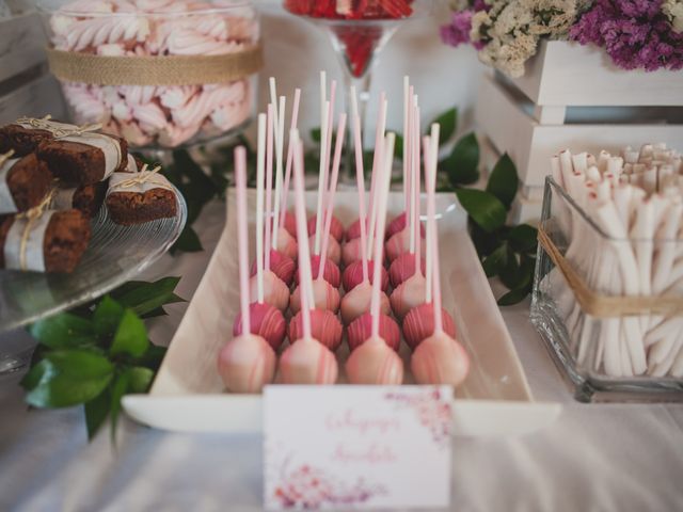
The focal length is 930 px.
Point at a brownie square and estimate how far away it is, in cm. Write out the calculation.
Pixel: (79, 160)
Opposite edges: (38, 157), (127, 162)
Span in the image = √((127 - 38)² + (162 - 157)²) = 89 px
Physical span ≈ 6.1 cm
Distance = focal length × physical span / span in the image = 930 × 6.1 / 89 = 63.7 cm
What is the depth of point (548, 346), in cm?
67.3
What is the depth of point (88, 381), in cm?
57.1
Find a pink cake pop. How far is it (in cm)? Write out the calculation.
Pixel: (439, 345)
Opposite edges: (432, 125), (441, 383)
Span in the image = √((441 - 432)² + (383 - 125)²) = 258 px
Physical span ≈ 16.1 cm
Distance = focal length × physical span / span in the image = 930 × 16.1 / 258 = 58.0 cm
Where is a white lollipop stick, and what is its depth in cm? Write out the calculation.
Pixel: (433, 224)
Opposite edges: (433, 124), (438, 331)
Span in the image = √((438 - 433)² + (331 - 124)²) = 207 px
Physical span ≈ 12.7 cm
Distance = focal length × physical span / span in the image = 930 × 12.7 / 207 = 57.1 cm
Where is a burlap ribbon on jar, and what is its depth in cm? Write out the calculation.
Pixel: (156, 68)
Opposite edges: (51, 68), (263, 64)
Span in the image = √((263 - 51)² + (68 - 64)²) = 212 px
Physical span ≈ 17.3 cm
Distance = focal length × physical span / span in the image = 930 × 17.3 / 212 = 75.9 cm
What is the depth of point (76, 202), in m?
0.653
